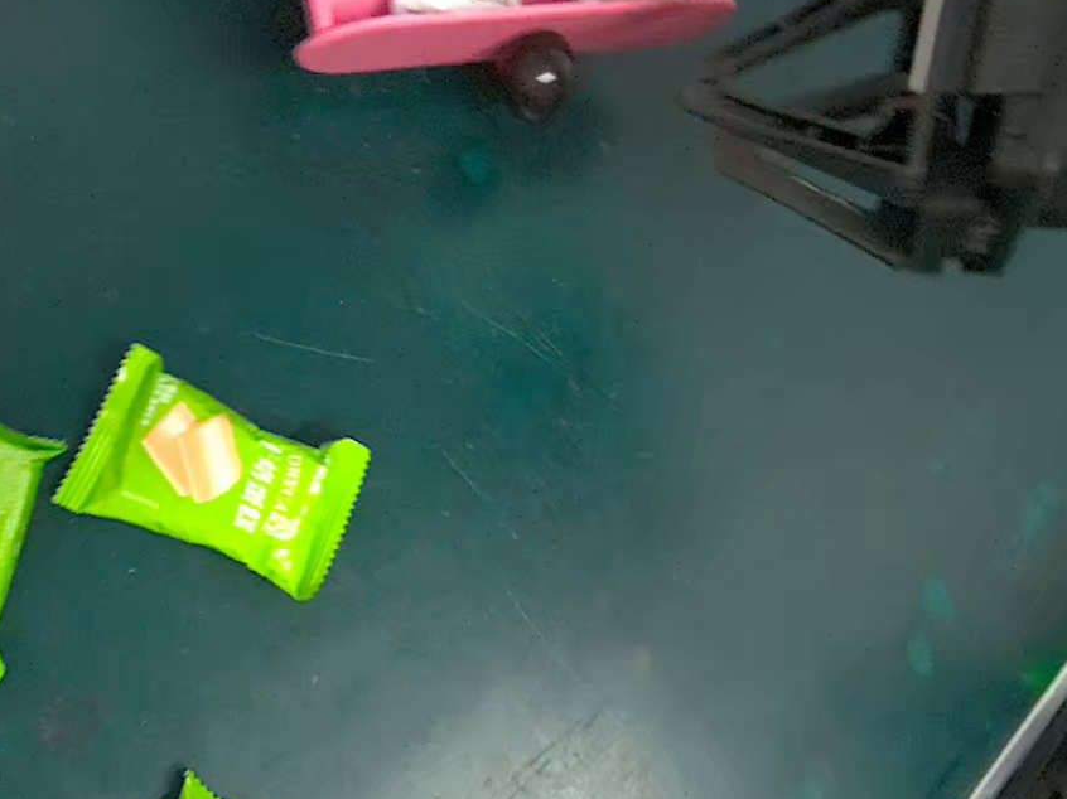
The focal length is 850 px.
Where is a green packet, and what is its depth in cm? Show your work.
Location: (179, 468)
Endpoints: (93, 422), (342, 534)
Span in pixels = sqrt((342 - 93)^2 + (534 - 422)^2) = 273 px
Actual span ≈ 8.7 cm
Depth = focal length * actual span / span in pixels = 850 * 8.7 / 273 = 27.1 cm
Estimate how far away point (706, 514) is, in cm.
35.8
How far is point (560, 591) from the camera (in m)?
0.33
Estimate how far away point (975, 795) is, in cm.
38.2
